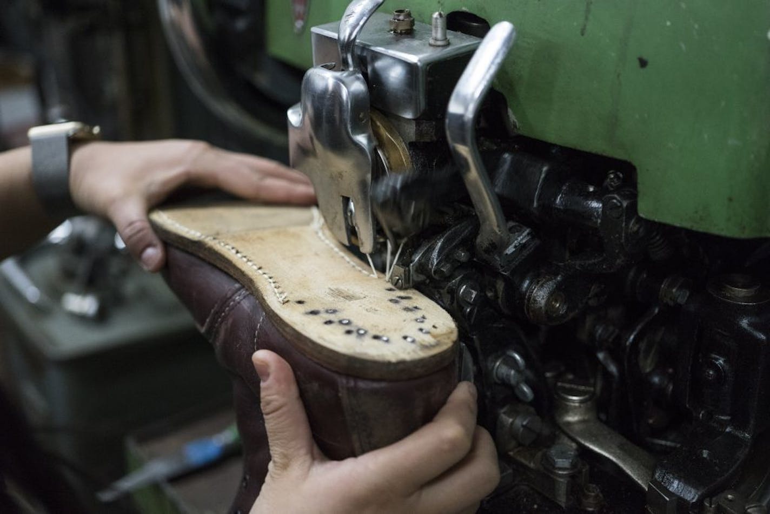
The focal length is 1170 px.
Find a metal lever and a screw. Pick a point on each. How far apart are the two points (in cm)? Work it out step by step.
Metal lever: pixel (466, 134), depth ≈ 57.6 cm
Screw: pixel (512, 374), depth ≈ 65.3 cm
Difference across the image ≈ 12.9 cm
Depth difference = 65.3 - 57.6 = 7.7 cm
Straight-line distance = sqrt(difference across the image^2 + depth difference^2) = sqrt(12.9^2 + 7.7^2) = 15.0 cm
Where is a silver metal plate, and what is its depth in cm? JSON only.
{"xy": [400, 65], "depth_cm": 61.2}
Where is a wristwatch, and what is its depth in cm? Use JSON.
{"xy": [56, 163], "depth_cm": 82.4}
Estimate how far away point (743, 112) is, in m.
0.55
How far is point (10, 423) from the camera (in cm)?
70.5
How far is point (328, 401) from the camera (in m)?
0.59
